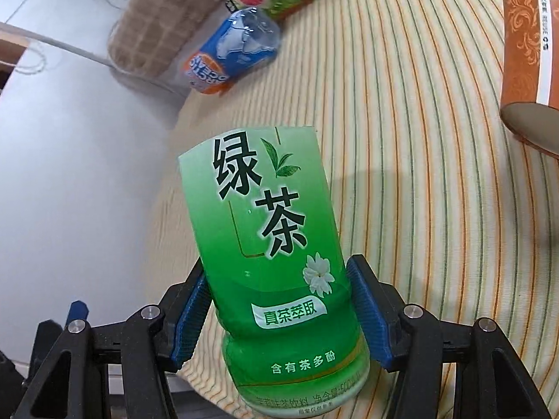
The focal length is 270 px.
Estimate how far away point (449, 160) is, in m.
0.117
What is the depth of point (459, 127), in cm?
11.6
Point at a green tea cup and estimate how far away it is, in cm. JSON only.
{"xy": [269, 244], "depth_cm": 9.7}
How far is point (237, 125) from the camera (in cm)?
27.9
